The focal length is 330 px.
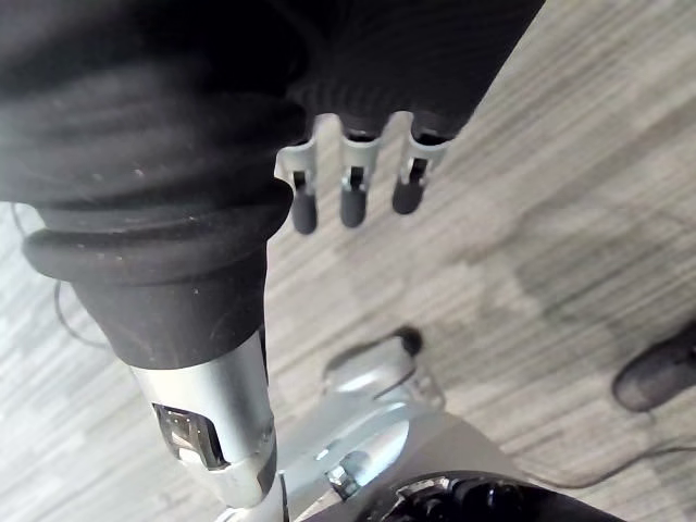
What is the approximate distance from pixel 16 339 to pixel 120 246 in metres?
1.174

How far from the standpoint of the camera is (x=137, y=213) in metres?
0.050

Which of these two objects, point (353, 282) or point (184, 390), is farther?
point (353, 282)

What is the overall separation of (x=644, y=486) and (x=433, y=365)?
351mm

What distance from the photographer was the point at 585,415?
509 mm

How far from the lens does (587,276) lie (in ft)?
1.710

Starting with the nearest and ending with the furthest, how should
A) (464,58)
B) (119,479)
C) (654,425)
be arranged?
(464,58)
(654,425)
(119,479)

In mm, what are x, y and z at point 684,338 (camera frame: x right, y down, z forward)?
(514, 103, 478)

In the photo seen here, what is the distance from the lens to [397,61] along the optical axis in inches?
2.58

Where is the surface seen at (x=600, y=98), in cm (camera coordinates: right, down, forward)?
(43.0, -28.1, 53.6)

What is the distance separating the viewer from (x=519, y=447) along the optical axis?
528 mm

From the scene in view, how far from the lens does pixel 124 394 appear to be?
760mm

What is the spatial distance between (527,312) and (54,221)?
1.985 ft

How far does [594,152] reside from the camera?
53.6 centimetres

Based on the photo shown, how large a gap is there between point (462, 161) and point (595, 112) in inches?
8.56

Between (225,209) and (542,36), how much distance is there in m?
0.745

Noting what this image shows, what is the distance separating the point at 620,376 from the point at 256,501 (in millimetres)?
584

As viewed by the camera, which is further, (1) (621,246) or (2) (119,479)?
(2) (119,479)

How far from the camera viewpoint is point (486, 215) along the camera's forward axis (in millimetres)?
563

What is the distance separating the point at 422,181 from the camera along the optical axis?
186 mm

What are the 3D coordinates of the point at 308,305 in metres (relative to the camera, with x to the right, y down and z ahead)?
(-0.059, 0.067, 0.639)

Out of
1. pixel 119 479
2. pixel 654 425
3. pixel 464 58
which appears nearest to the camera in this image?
pixel 464 58

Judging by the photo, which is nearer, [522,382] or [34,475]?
[522,382]
